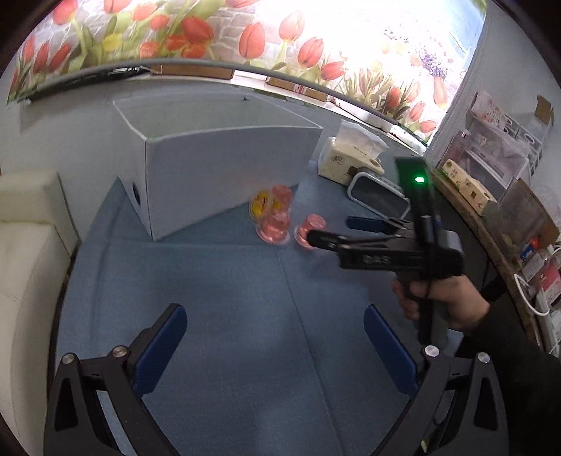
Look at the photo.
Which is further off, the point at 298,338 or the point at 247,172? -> the point at 247,172
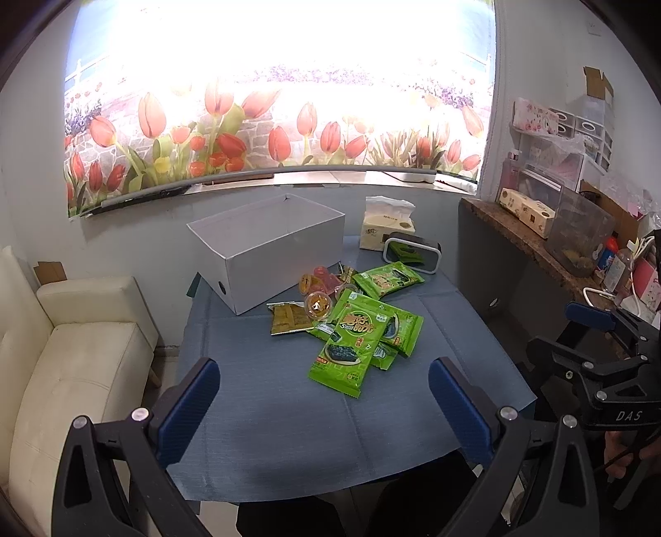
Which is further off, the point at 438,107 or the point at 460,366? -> the point at 438,107
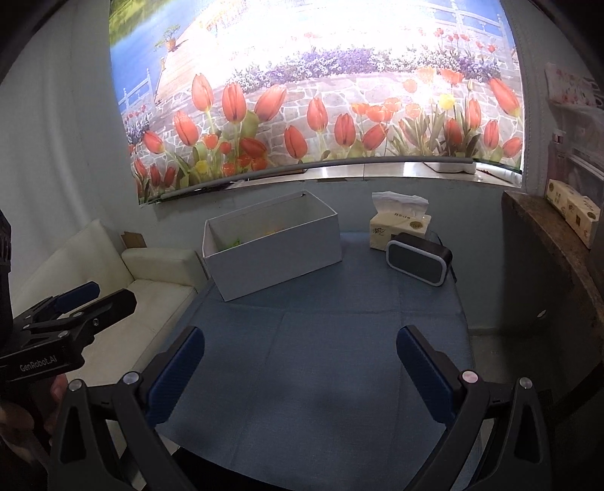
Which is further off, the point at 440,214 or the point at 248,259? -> the point at 440,214
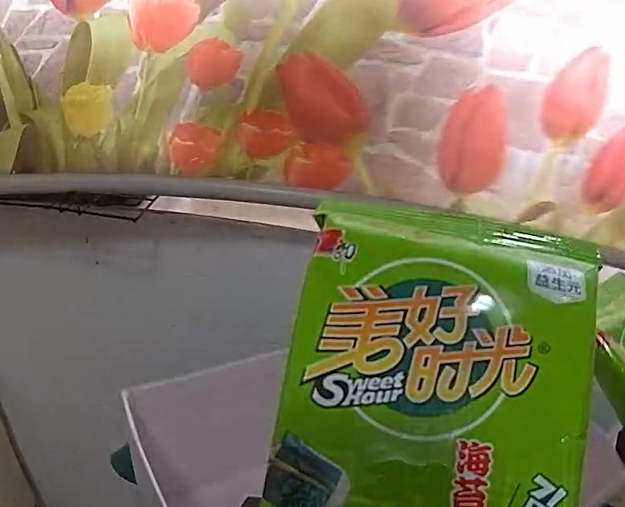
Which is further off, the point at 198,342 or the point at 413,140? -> the point at 198,342
